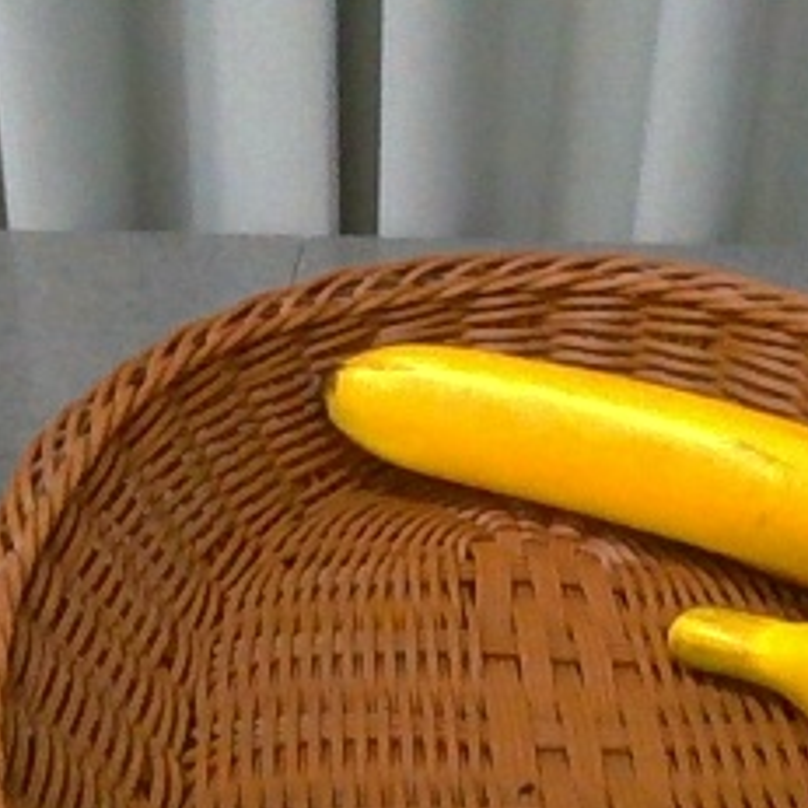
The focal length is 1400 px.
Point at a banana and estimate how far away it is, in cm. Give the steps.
Pixel: (788, 498)
Endpoints: (650, 528), (693, 391)
Apparent span = sqrt((693 - 650)^2 + (528 - 391)^2) = 144 px
Real span: about 3.9 cm
Distance = focal length * real span / apparent span = 1400 * 3.9 / 144 = 37.9 cm
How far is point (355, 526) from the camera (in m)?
0.406
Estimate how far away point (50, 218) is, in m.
0.661
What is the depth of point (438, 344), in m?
0.424
